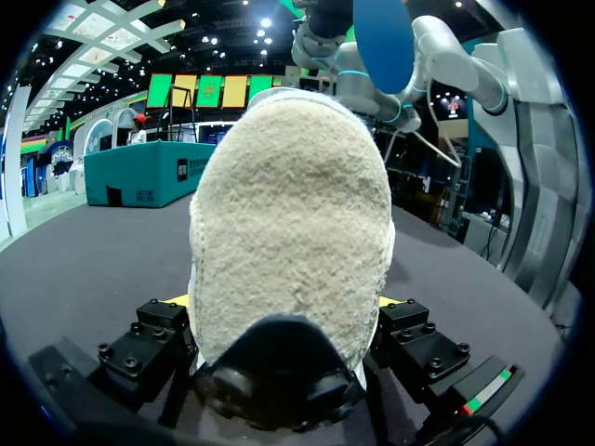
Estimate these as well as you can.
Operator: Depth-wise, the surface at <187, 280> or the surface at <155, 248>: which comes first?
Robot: surface at <187, 280>
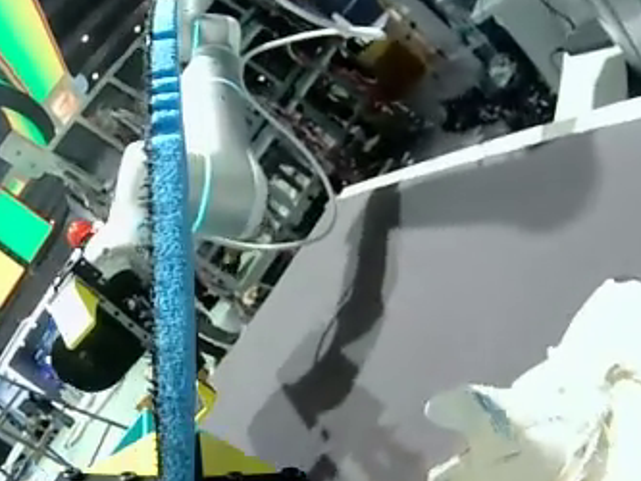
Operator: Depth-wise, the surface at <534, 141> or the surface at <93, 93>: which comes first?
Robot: surface at <534, 141>
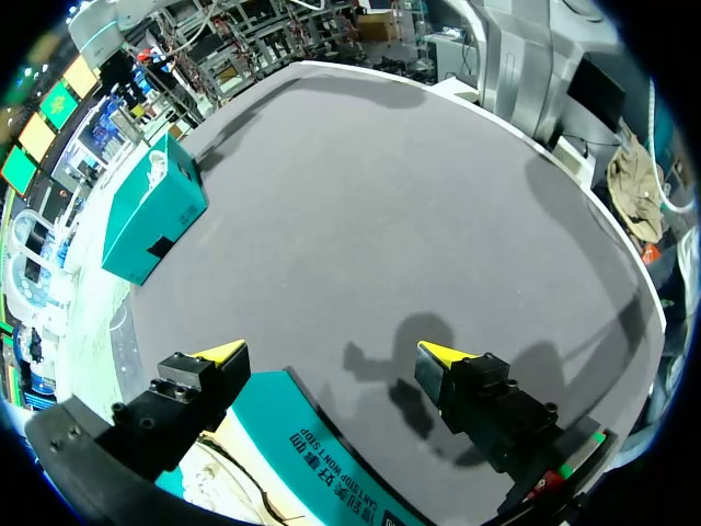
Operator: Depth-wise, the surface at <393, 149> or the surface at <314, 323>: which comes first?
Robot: surface at <314, 323>
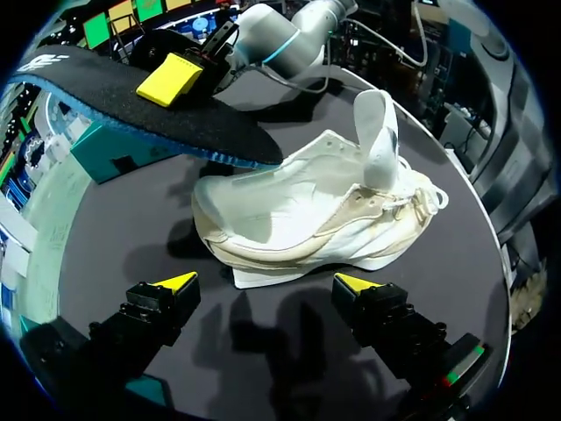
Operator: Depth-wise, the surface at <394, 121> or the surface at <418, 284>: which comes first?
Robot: surface at <394, 121>
